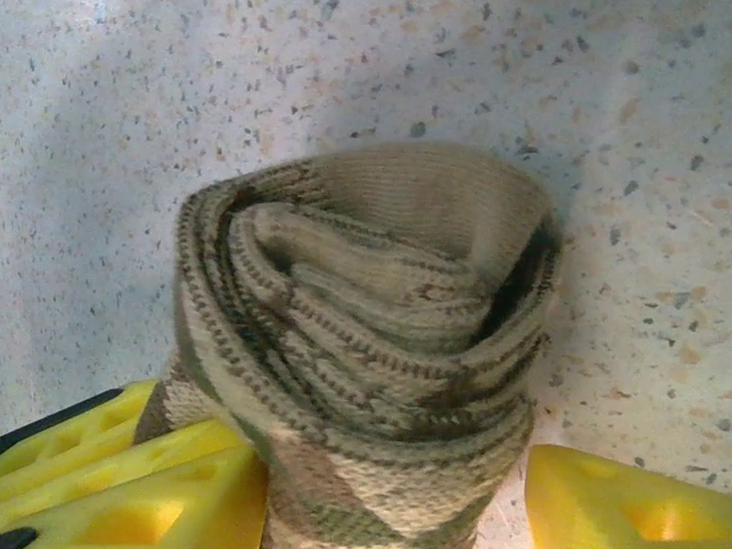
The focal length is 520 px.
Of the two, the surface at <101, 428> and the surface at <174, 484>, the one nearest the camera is the surface at <174, 484>.
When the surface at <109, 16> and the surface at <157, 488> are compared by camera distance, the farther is the surface at <109, 16>.
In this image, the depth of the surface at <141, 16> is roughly 17 centimeters.
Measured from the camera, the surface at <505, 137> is 10 centimeters away.
